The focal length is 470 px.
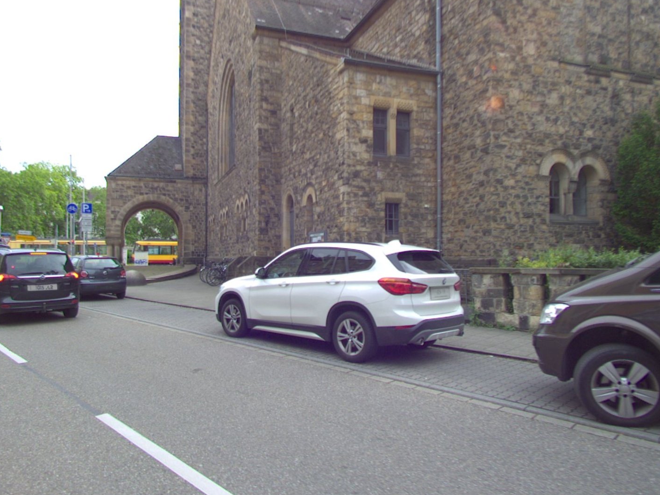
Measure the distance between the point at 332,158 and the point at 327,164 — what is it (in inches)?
15.5

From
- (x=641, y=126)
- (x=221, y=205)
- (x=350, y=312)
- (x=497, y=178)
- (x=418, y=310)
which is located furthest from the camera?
(x=221, y=205)

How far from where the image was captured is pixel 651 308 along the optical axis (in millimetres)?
3916

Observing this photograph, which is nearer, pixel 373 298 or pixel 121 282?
pixel 373 298

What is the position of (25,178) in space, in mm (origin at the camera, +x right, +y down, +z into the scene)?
(-52001, -11550, 75518)

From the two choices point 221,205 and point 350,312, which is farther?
point 221,205

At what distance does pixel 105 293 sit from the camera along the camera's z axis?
563 inches

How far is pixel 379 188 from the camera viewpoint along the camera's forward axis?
14032 mm

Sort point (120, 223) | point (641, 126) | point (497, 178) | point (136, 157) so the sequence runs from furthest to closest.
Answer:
point (136, 157) > point (120, 223) > point (641, 126) > point (497, 178)

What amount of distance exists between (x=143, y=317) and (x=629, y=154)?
13342mm

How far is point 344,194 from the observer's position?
1371cm

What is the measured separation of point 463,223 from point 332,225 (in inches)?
150

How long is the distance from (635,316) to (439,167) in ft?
36.3

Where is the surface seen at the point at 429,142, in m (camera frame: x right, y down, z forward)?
(3.06, -3.15, 14.73)

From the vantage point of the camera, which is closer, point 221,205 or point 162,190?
point 221,205

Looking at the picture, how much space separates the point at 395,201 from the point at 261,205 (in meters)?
6.96

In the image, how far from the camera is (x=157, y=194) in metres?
32.8

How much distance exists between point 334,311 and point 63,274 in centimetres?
696

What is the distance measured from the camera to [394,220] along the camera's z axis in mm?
16379

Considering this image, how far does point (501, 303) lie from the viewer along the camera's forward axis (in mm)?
8734

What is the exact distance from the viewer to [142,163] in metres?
33.7

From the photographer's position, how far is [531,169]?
1315 cm

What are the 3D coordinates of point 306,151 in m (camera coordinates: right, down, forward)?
(-0.87, -3.39, 16.85)
